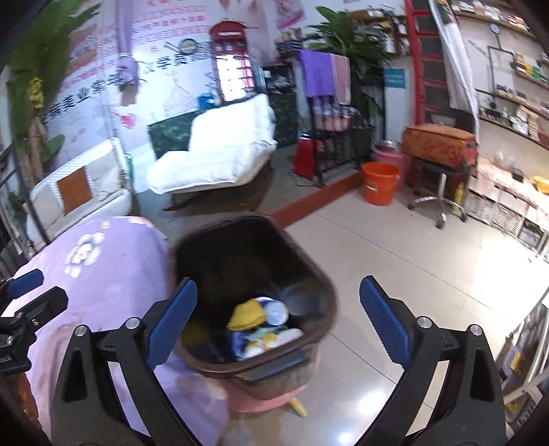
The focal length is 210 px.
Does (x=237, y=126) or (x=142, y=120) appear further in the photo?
(x=142, y=120)

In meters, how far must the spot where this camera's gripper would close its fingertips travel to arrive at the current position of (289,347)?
0.105

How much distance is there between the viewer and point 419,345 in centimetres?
5.3

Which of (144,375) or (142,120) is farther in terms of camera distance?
(142,120)

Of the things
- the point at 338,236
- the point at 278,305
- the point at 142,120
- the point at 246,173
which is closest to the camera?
the point at 278,305

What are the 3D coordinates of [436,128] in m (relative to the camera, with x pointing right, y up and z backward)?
(1.018, 0.603, -0.972)

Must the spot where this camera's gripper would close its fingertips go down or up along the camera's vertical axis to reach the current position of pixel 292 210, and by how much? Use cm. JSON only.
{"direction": "up", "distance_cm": 11.5}

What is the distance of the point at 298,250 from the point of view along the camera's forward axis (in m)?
0.311

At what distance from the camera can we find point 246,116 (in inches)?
65.44

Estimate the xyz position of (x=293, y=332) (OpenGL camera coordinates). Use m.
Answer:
(0.032, -0.237, -0.410)

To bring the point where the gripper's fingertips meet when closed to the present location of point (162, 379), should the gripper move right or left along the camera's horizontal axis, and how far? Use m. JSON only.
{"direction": "left", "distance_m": 0.116}

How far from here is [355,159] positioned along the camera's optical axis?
1695 millimetres

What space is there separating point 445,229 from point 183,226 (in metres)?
1.758

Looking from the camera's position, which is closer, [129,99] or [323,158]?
[323,158]

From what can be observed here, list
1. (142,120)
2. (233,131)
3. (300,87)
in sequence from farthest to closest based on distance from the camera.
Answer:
(300,87) → (142,120) → (233,131)

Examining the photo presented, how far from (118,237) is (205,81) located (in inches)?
104.59

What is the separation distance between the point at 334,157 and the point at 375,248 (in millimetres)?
786

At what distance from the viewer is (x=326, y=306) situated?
0.223 m

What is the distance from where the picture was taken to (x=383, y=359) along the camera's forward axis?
0.593 m

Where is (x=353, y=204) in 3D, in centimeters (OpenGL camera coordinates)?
(56.0, 12.8, -151.2)

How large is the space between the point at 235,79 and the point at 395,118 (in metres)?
2.027

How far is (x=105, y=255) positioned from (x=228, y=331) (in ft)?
1.193

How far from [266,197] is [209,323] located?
1122mm

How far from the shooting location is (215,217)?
1.323 metres

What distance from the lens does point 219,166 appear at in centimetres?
114.7

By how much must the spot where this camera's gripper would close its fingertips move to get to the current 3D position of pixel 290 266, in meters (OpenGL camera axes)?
(0.018, -0.038, -0.219)

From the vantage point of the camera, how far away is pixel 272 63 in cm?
244.8
